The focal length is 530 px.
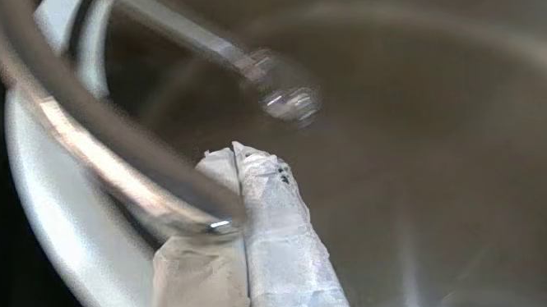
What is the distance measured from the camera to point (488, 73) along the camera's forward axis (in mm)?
357

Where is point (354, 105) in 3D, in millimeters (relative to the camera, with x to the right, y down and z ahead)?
(49, -29, 348)

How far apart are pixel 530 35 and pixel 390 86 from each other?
0.294ft

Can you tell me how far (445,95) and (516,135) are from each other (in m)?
0.048

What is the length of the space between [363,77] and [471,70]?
6.7 centimetres

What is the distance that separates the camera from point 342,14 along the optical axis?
1.163 ft

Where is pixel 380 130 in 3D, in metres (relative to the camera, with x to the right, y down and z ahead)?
(0.065, -0.014, 0.345)

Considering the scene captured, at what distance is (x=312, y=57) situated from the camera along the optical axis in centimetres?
34.8

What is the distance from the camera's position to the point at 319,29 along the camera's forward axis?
35.2 centimetres

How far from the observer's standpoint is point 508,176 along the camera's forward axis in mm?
332

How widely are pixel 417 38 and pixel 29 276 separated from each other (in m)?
0.280

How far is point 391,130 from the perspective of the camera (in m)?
0.345

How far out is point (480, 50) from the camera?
1.186ft

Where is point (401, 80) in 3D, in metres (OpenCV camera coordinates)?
(0.079, -0.045, 0.355)

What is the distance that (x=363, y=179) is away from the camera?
32.8 cm

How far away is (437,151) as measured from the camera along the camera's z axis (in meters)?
0.341
